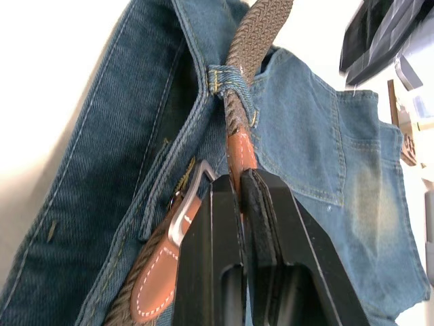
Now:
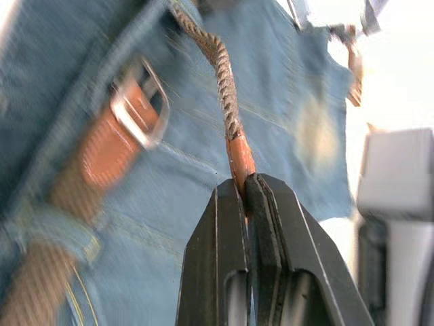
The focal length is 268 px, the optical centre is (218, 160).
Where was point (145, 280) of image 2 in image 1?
out of view
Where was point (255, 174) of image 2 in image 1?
on the gripper
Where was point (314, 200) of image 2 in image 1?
[383, 285]
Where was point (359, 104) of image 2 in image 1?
[414, 164]
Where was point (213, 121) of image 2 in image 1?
hidden
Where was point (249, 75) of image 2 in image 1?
[298, 155]
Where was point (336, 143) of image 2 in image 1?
[395, 212]
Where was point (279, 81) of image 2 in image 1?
[329, 156]
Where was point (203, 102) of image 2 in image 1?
hidden
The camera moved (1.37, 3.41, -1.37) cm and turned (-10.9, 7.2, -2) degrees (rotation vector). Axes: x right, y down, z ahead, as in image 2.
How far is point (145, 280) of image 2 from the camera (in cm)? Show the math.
Same point in image 1: out of view, so can't triangulate
Depth by eye ≈ 17.0 cm
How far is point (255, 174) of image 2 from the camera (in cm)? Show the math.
Same point in image 1: it moves with the camera, so can't triangulate
Depth by eye ≈ 8.7 cm
